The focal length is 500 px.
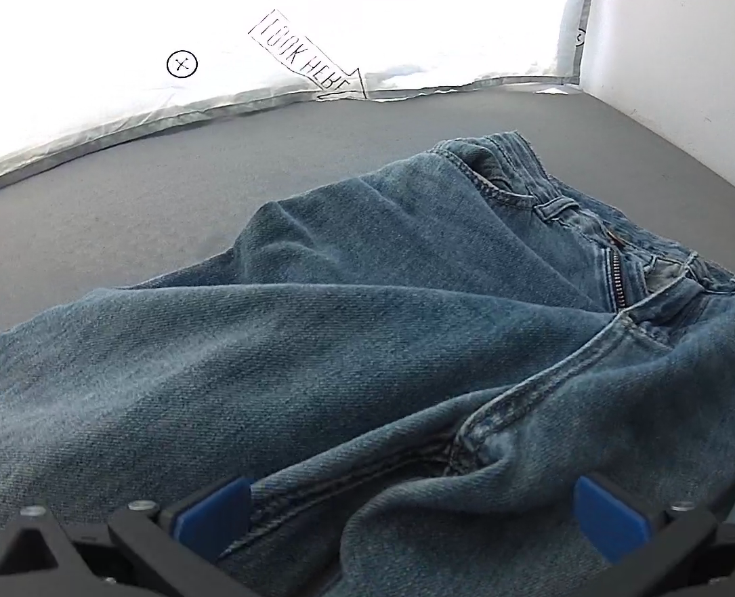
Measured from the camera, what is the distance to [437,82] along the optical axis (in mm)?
535

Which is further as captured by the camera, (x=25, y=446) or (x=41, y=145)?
(x=41, y=145)

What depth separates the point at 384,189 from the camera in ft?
1.04

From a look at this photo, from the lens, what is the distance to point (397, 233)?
0.961 feet

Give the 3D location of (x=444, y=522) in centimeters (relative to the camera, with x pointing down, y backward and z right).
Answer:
(7.8, -16.2, 2.6)

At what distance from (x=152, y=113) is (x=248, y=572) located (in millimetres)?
406

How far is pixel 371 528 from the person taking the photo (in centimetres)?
15.8

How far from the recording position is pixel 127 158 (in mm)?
387

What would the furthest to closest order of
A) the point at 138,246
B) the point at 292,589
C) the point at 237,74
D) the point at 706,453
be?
the point at 237,74 → the point at 138,246 → the point at 706,453 → the point at 292,589

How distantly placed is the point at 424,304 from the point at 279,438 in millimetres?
85

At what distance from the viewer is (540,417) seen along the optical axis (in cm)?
18.1

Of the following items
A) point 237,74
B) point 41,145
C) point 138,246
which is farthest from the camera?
point 237,74

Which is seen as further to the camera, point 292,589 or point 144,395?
point 144,395

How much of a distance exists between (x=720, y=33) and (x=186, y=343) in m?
0.63

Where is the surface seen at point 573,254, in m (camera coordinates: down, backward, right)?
(-0.031, -0.310, 0.134)

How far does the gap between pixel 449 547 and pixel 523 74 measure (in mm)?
612

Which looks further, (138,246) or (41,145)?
(41,145)

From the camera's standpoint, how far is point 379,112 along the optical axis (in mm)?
480

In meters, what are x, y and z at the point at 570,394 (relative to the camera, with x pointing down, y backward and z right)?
(0.037, -0.185, 0.080)

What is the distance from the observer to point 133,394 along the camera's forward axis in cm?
18.5

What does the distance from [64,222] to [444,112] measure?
0.38 metres

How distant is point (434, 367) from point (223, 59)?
1.280ft

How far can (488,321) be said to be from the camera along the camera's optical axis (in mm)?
217
